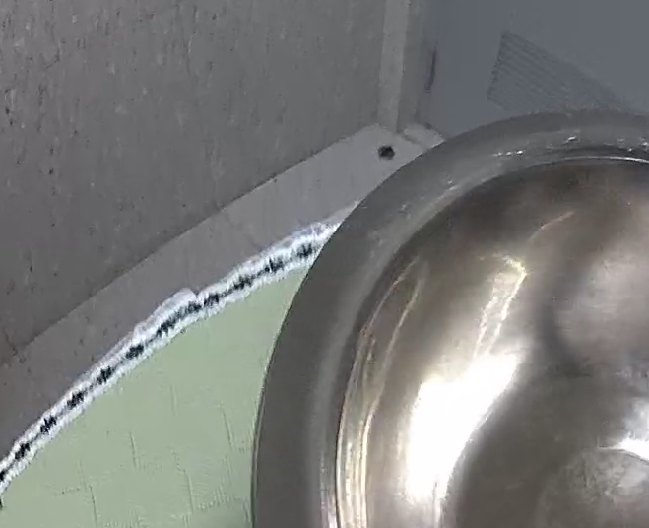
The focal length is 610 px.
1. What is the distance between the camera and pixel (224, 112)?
The camera is separated from pixel (224, 112) by 112.0 cm.
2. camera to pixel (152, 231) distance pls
The distance from the camera to pixel (152, 231) is 117.5 cm.
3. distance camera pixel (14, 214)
Pixel (14, 214) sits 90.6 cm from the camera.
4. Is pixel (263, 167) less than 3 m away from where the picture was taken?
yes
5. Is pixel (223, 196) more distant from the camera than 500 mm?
yes
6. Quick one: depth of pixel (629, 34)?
Pixel (629, 34) is at a depth of 86.7 cm.
